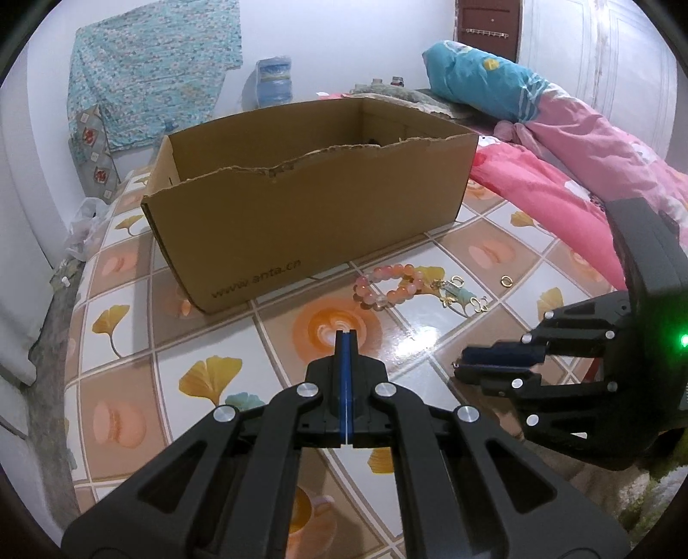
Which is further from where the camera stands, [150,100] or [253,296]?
[150,100]

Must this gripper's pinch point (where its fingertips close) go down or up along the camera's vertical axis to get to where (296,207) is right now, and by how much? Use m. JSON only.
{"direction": "up", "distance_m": 0.080}

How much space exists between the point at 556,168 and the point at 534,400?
0.593 metres

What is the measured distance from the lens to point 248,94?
59.89 inches

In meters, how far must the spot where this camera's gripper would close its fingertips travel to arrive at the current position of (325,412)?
0.057

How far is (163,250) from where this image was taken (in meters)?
0.139

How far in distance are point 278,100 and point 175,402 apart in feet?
6.315

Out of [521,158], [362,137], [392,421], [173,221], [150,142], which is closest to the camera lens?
[392,421]

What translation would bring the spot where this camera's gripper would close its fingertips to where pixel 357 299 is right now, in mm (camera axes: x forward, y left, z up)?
(83, -10, 14)

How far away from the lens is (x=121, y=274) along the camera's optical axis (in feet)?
0.725

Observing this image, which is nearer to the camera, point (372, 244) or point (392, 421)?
point (392, 421)

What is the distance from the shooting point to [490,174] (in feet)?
1.186

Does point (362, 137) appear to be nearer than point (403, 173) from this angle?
No

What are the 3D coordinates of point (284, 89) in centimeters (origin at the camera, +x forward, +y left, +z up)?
(148.9, 42.8, 129.7)

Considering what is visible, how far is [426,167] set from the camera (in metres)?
0.213

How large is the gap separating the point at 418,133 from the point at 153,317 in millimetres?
356

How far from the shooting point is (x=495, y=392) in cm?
13.2

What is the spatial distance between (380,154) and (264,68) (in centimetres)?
181.8

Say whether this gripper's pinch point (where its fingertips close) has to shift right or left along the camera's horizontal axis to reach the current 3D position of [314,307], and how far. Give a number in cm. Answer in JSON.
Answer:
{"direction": "left", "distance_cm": 2.4}

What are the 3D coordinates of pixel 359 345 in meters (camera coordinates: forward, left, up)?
(0.184, -0.010, -0.051)

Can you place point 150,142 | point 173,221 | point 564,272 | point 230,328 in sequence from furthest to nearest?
point 150,142 → point 564,272 → point 230,328 → point 173,221

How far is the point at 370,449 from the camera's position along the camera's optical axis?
0.428ft

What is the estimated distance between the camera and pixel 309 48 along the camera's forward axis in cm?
145.6

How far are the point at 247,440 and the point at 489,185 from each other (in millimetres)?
437

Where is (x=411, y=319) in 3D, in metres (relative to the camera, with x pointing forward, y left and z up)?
(0.199, -0.051, -0.036)

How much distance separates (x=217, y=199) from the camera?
138mm
